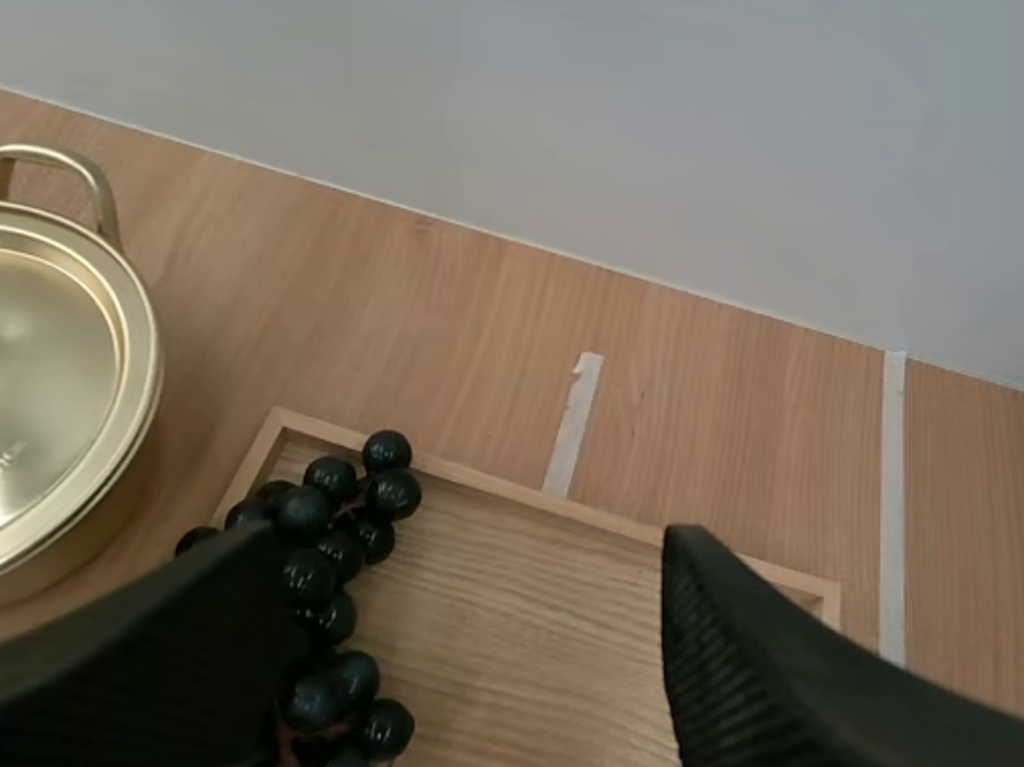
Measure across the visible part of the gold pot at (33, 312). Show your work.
True span: about 17.6 cm
Edges: (35, 146), (35, 589)
Apparent span = 589 - 146 = 443 px
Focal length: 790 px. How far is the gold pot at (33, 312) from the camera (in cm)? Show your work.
Depth = focal length * true span / apparent span = 790 * 17.6 / 443 = 31.4 cm
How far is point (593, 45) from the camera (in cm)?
33.0
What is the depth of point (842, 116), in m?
0.327
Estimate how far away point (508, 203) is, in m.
0.422
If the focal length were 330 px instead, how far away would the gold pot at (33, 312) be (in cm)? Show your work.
Depth = focal length * true span / apparent span = 330 * 17.6 / 443 = 13.1 cm
